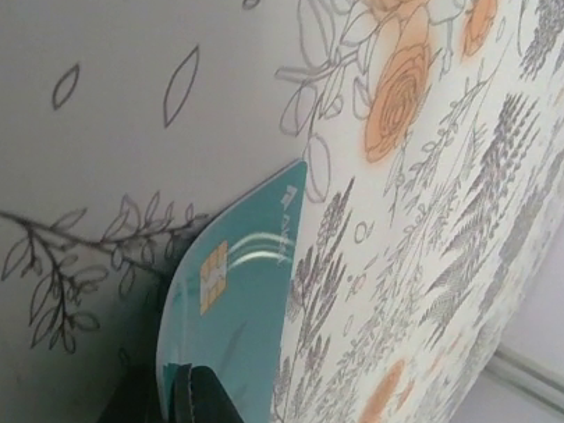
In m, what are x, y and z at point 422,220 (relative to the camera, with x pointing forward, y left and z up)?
(0.195, -0.042, -0.002)

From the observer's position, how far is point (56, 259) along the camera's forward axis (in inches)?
2.61

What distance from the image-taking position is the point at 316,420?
20.0cm

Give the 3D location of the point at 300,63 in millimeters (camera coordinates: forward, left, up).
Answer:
(93, -2, 23)

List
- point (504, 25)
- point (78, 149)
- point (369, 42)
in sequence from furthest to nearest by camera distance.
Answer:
1. point (504, 25)
2. point (369, 42)
3. point (78, 149)

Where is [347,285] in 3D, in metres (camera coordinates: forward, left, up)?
(0.163, -0.016, -0.019)

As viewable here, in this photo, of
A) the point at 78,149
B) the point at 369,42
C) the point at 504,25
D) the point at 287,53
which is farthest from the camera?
the point at 504,25

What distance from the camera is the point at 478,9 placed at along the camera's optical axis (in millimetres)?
150

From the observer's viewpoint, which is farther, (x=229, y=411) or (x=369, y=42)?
(x=369, y=42)

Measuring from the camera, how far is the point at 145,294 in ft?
0.280

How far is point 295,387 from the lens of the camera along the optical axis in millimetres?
165

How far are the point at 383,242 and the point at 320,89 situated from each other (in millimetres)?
79

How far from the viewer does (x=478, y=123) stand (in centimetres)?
19.9

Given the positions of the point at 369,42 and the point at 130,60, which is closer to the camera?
the point at 130,60

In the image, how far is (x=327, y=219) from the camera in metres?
0.130

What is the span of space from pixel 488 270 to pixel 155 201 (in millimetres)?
314

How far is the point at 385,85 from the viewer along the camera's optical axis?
0.407 ft

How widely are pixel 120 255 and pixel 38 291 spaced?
13mm

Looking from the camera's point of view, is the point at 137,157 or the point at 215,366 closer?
the point at 137,157

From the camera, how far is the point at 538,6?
0.636 feet

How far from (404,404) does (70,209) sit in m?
0.302

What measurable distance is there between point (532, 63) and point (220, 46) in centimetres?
17.7
